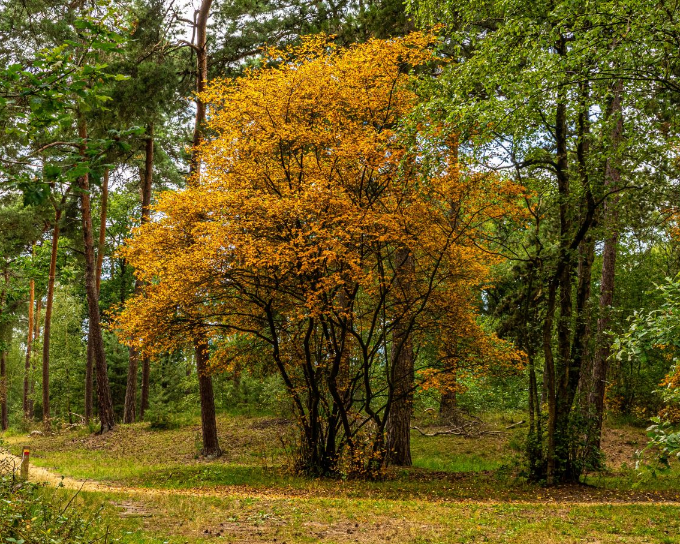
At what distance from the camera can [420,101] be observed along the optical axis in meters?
10.9

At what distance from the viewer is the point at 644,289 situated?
1851 cm

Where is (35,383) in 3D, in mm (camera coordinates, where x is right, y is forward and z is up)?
(-18743, 35111, -6867)

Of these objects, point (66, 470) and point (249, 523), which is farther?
point (66, 470)

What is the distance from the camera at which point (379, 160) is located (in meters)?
10.3

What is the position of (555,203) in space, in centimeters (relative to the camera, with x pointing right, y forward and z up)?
(390, 1048, 125)

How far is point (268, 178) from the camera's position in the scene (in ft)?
37.1

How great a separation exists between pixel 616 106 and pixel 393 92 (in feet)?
15.6

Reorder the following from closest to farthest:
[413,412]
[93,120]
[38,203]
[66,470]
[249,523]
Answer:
1. [38,203]
2. [249,523]
3. [66,470]
4. [93,120]
5. [413,412]

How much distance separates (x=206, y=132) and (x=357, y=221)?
730 centimetres

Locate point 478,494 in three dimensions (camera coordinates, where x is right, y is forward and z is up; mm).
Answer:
(2358, 9899, -3799)

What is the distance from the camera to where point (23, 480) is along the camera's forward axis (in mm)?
7059

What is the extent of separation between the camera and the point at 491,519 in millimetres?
7690

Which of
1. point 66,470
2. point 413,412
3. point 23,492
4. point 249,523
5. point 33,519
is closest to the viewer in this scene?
point 33,519

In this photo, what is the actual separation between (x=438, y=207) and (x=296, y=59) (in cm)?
399

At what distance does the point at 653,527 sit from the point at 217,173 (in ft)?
30.0

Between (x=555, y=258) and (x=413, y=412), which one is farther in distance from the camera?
(x=413, y=412)

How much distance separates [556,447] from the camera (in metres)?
10.5

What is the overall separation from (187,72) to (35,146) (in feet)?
15.0

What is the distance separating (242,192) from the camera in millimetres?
10723

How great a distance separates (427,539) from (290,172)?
735cm

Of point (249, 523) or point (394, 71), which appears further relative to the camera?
point (394, 71)

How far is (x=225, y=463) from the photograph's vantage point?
13.7 m
